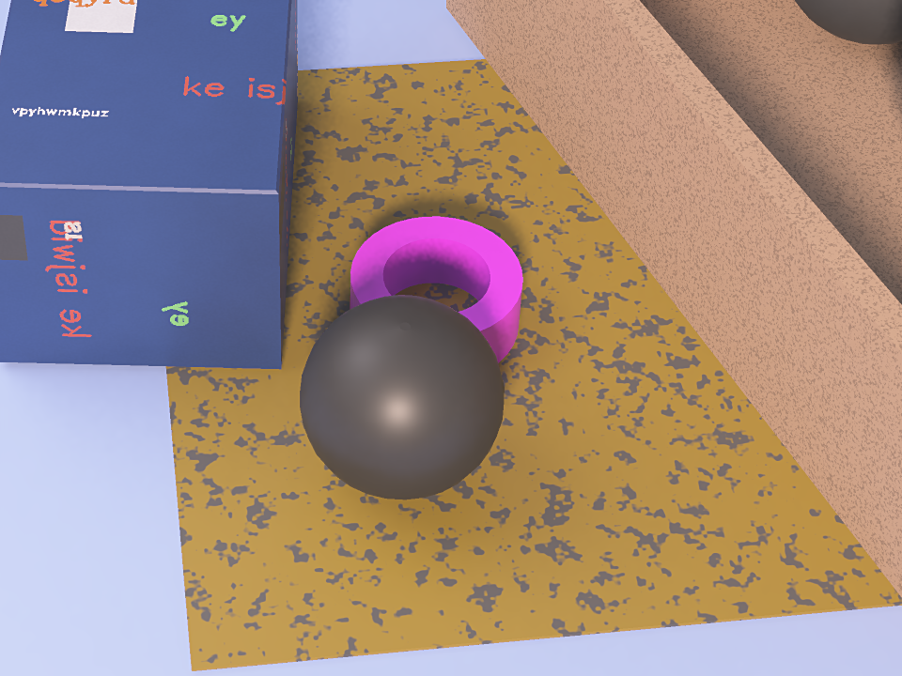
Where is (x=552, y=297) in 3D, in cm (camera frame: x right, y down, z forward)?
(3.1, -1.3, 72.1)

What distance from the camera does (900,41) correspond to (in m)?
0.810

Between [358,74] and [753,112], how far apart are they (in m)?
0.132

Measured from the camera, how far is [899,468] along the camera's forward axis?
2.055 ft

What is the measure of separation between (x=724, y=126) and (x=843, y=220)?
9.6cm

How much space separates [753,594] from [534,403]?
0.090 m

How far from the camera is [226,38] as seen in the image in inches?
27.06

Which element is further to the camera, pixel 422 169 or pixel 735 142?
pixel 422 169

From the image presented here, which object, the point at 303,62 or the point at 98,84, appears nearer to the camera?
the point at 98,84

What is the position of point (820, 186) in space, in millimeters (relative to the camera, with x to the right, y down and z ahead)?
(119, -49, 757)

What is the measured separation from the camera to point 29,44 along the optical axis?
0.682 meters

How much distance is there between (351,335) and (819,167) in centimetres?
20.3

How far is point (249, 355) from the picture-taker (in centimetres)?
69.0

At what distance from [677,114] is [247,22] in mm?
129

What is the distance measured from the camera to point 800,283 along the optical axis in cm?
64.5

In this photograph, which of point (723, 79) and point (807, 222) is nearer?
point (807, 222)

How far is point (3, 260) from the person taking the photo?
66.2cm

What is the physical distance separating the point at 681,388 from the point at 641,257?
2.15 inches

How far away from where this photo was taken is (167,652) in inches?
24.63

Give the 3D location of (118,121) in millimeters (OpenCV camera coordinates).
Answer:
(-93, -61, 660)

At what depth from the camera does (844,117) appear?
78.1 cm
